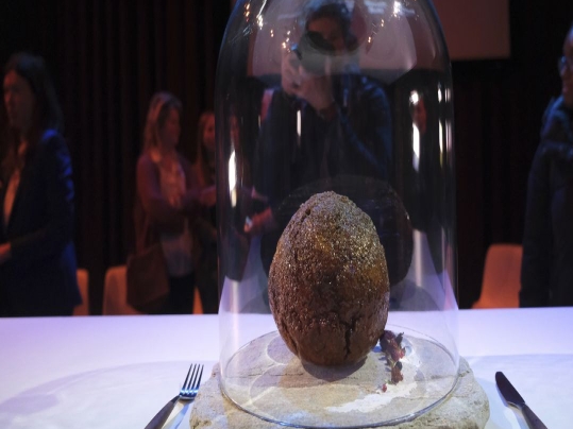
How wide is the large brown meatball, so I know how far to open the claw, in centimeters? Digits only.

11.2

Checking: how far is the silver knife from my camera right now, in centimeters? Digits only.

81.3

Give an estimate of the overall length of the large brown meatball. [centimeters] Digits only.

16.2

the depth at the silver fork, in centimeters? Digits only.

83.8

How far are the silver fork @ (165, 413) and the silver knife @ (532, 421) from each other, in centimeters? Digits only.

32.9

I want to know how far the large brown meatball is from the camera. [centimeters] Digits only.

85.2

